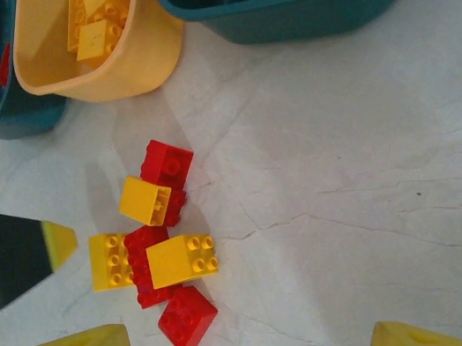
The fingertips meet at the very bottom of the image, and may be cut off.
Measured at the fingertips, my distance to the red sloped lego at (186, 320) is 17.3 centimeters.
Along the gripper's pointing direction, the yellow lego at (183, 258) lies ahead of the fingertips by 13.6 centimeters.
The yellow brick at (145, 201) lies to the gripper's left.
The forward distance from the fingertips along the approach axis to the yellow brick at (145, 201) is 17.5 centimeters.
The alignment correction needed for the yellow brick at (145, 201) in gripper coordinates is 7.9 centimeters to the left and 3.9 centimeters down.
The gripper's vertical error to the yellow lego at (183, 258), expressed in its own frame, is 6.6 centimeters down.
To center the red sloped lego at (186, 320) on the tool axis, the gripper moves 4.4 centimeters to the left and 11.2 centimeters down.
